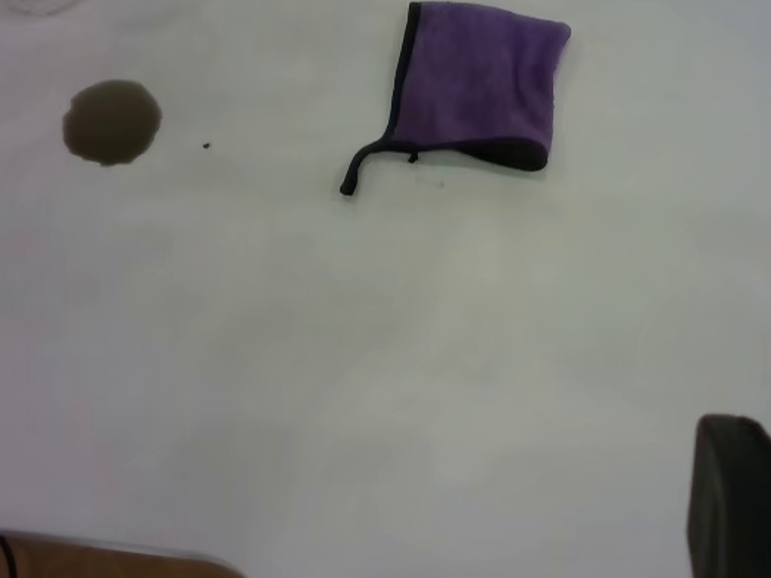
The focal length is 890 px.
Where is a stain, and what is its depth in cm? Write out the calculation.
Pixel: (112, 118)
Edges: (64, 123), (159, 123)
Apparent span = 159 - 64 = 95 px
Physical span ≈ 5.9 cm
Distance from the camera = focal length · physical span / apparent span = 890 · 5.9 / 95 = 55.3 cm
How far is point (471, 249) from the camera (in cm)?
53.5
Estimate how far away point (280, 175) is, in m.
0.556
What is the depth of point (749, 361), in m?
0.506
